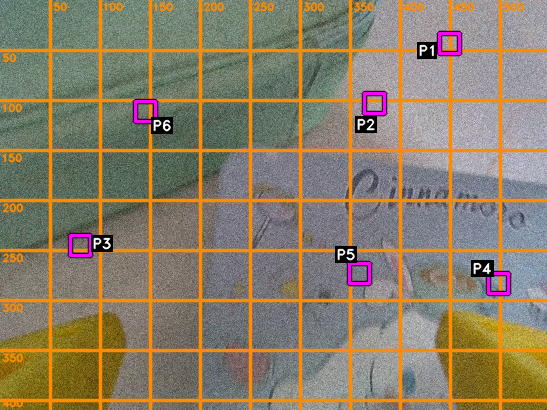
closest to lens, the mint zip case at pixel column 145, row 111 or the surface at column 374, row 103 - the mint zip case at pixel column 145, row 111
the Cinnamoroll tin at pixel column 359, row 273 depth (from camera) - 121 mm
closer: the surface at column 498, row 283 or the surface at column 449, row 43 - the surface at column 498, row 283
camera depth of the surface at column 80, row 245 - 179 mm
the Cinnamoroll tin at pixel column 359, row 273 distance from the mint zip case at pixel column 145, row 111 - 99 mm
